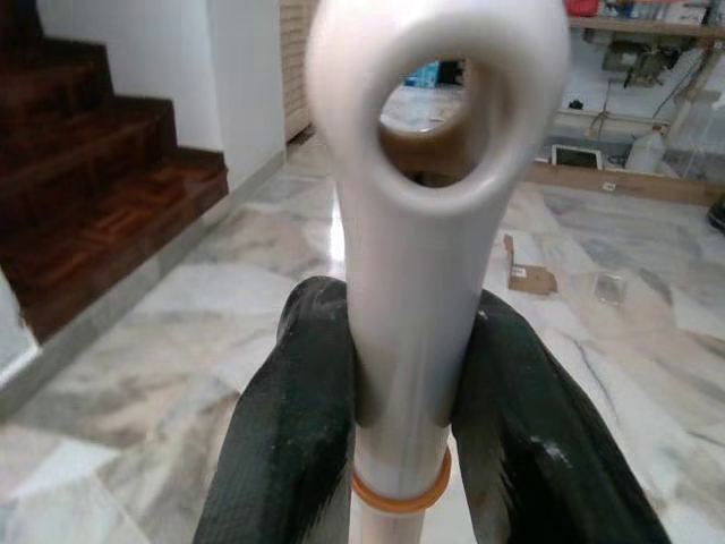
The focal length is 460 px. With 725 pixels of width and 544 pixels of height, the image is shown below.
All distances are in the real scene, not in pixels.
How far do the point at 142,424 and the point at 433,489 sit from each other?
37.74 inches

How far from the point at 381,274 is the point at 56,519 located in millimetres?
959

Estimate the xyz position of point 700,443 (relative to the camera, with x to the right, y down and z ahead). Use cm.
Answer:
(67.5, 35.3, 93.7)

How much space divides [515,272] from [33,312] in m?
1.236

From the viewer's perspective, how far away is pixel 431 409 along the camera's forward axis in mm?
82

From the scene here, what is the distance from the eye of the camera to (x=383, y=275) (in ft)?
0.209

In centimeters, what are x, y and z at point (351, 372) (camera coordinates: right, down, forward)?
(-0.2, 1.5, 6.8)

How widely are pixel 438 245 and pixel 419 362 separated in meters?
0.021

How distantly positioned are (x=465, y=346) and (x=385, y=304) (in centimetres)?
1.9

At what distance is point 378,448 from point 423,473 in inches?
0.60

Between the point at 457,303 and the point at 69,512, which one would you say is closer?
the point at 457,303

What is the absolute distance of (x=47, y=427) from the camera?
2.909ft

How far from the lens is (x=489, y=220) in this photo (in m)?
0.062

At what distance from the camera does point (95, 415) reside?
914mm

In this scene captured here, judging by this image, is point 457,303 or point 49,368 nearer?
point 457,303

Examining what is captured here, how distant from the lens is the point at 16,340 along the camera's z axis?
897 millimetres

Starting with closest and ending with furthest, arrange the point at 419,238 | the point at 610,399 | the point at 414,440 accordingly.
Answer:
the point at 419,238
the point at 414,440
the point at 610,399

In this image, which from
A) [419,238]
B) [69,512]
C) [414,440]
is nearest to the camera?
[419,238]

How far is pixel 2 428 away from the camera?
880mm

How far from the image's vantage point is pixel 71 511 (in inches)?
30.30

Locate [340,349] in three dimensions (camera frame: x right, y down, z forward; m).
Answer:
(-0.004, 0.012, 0.071)

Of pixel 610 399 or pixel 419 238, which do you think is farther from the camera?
pixel 610 399

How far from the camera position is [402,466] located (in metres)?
0.091
